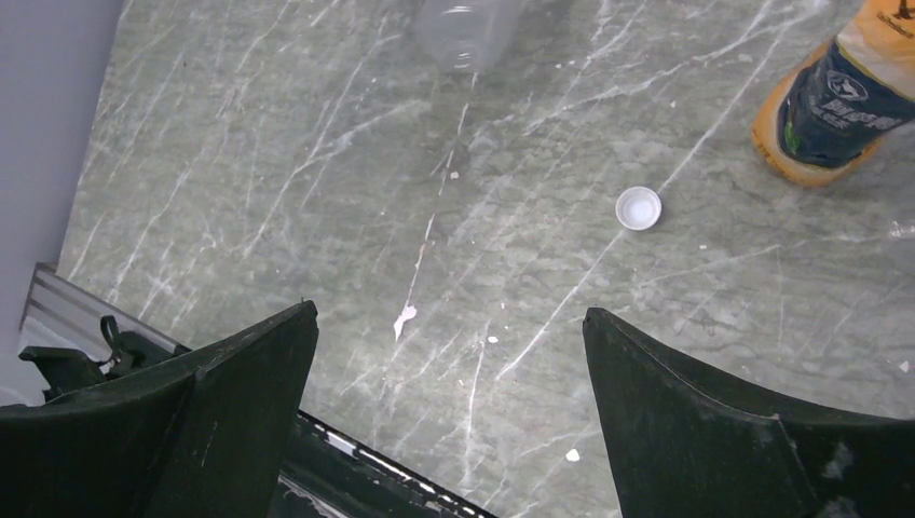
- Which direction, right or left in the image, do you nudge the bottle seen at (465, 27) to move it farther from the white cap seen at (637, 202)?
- left
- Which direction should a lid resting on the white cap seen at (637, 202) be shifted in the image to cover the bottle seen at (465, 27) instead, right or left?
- left
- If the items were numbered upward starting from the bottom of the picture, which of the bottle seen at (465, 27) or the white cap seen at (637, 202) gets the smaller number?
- the white cap
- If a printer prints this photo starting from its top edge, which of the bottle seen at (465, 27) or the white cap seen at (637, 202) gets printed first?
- the bottle
